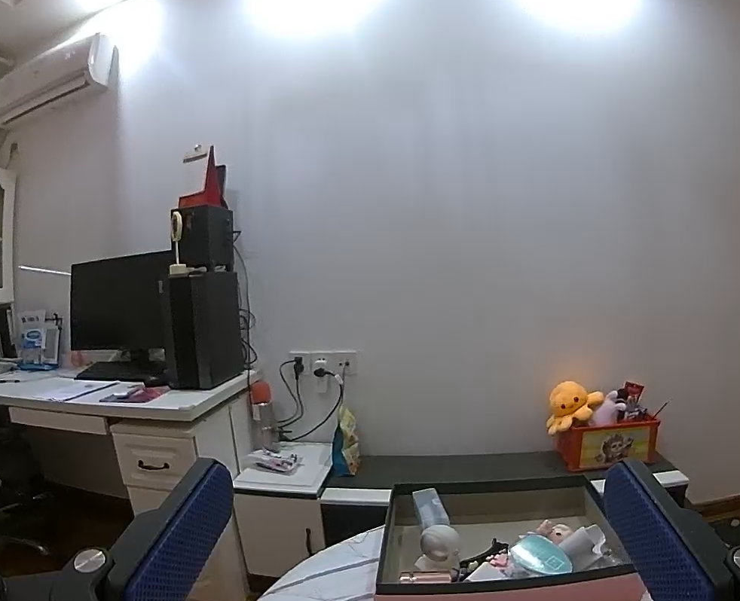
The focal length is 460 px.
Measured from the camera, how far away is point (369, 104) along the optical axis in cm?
156.2

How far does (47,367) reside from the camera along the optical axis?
1714 mm

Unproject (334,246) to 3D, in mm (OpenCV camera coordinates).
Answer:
(-121, -185, 1589)

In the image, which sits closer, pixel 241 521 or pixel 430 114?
pixel 241 521

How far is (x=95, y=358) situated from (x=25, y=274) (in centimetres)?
67.9

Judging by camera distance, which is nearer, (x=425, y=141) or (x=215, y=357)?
(x=215, y=357)

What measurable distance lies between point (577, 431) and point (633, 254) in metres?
0.658

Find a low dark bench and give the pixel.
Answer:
(486, 471)

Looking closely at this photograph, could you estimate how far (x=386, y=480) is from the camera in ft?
4.544

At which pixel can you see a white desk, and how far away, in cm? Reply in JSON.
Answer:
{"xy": [109, 407], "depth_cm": 116.4}

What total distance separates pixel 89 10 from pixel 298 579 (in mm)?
2609

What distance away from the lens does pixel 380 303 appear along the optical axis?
1.572 m

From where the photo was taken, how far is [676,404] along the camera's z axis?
56.17 inches

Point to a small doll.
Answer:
(558, 531)

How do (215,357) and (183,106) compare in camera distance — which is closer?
(215,357)

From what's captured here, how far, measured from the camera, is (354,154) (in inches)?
61.89

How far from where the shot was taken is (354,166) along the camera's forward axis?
5.159 ft

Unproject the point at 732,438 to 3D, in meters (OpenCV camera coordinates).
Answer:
(1.447, 0.541, 1.387)

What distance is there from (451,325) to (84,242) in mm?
1594

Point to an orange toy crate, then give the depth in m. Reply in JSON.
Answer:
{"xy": [610, 440], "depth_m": 1.275}

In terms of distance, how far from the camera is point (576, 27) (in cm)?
144.3
